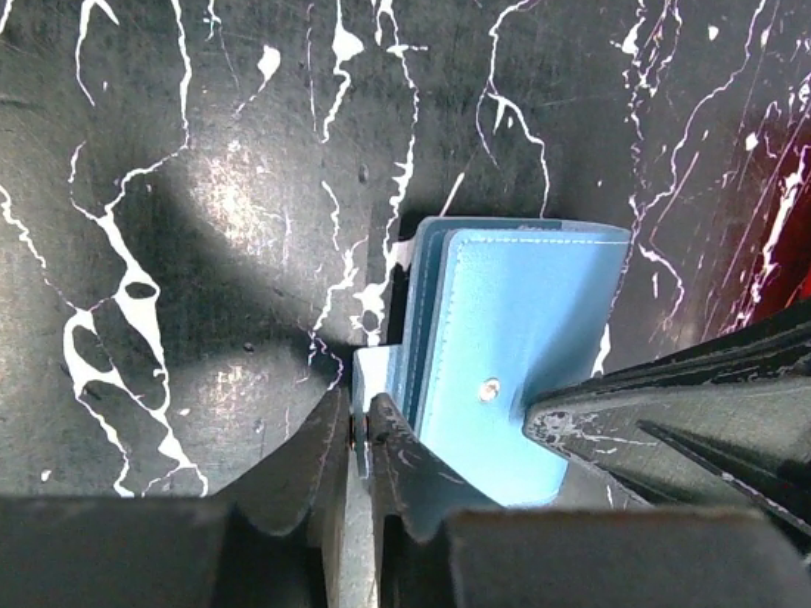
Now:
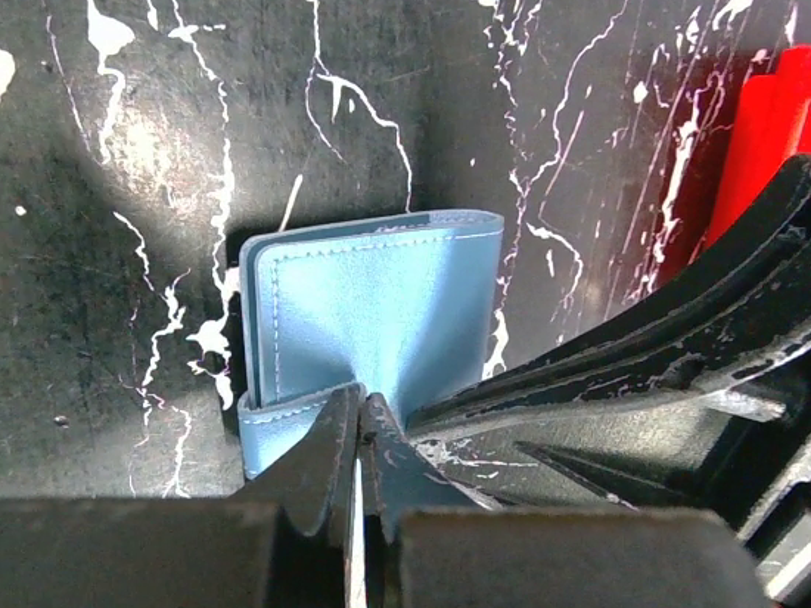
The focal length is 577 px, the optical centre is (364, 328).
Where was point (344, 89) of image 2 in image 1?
[506, 107]
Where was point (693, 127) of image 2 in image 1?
[798, 179]
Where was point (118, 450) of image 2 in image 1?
[284, 383]
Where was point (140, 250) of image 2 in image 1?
[334, 215]
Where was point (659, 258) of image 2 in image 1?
[756, 298]
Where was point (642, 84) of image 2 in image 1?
[753, 135]
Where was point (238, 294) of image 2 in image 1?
[399, 265]
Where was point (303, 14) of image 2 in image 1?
[485, 44]
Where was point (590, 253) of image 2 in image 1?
[692, 282]
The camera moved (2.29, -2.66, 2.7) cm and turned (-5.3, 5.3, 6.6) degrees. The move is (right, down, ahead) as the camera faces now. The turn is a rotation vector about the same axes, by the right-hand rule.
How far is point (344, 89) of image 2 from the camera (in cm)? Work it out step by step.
Same point in image 1: (506, 107)
Lens distortion: small
Corrected for the turn = (506, 107) rotated by (5.3, -5.3, -6.6) degrees = (425, 35)
Parallax in x = 425 - 344 = 81 px
Pixels from centre = 425 - 364 = 61 px
Depth = (focal length * move right - pixels from centre * move ahead) / parallax = (577 * 2.29 - 61 * 2.7) / 81 = (1321.33 - 164.7) / 81 = 1156.63 / 81 = 14.3 cm
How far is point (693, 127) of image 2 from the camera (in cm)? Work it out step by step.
Same point in image 1: (798, 179)
Lens distortion: small
Corrected for the turn = (798, 179) rotated by (5.3, -5.3, -6.6) degrees = (710, 87)
Parallax in y = 87 - 127 = -40 px
Pixels from centre = 87 - 328 = -241 px
Depth = (focal length * move down - pixels from centre * move ahead) / parallax = (577 * (-2.66) - (-241) * 2.7) / (-40) = (-1534.82 - (-650.7)) / (-40) = -884.12 / (-40) = 22.1 cm
